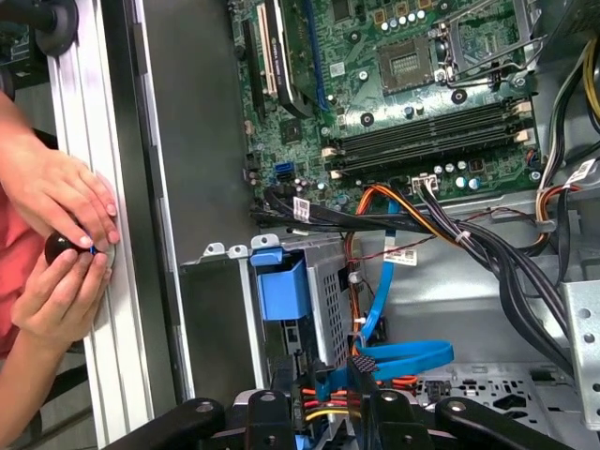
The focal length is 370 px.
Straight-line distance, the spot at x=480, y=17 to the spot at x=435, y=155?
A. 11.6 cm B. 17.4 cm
A. 11.6 cm
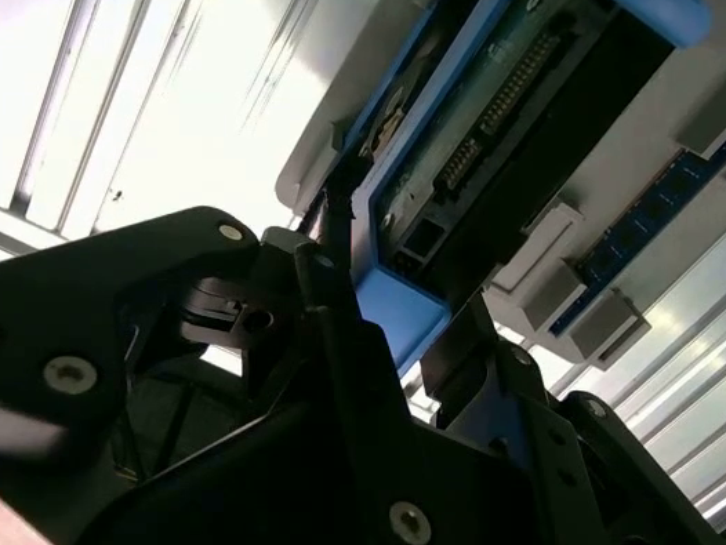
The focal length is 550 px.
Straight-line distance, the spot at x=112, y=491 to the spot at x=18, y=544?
1.0 cm
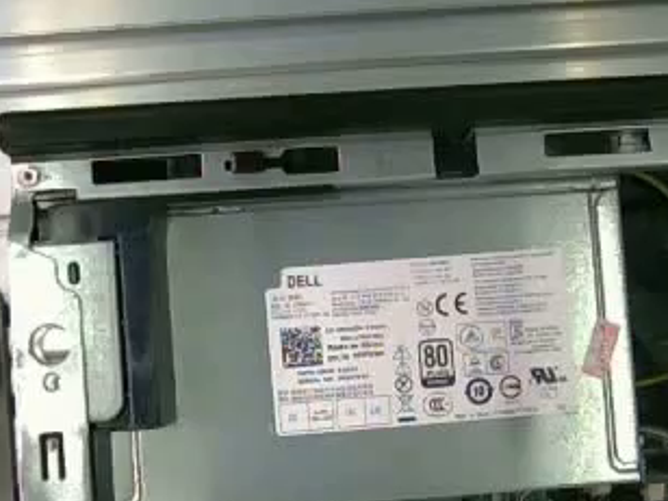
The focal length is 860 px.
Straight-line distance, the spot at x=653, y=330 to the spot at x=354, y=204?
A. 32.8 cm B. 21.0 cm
B. 21.0 cm
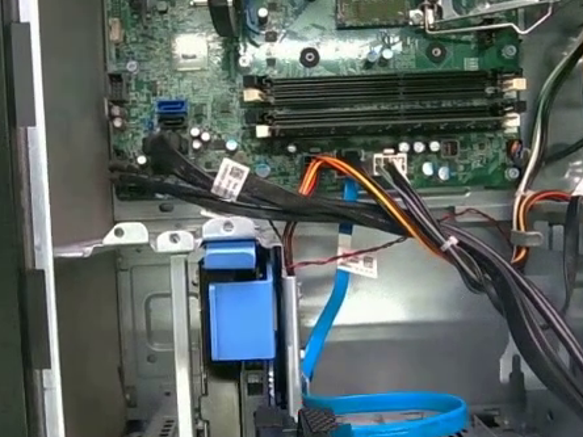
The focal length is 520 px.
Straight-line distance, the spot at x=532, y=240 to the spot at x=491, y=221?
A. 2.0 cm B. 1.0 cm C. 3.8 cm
C. 3.8 cm
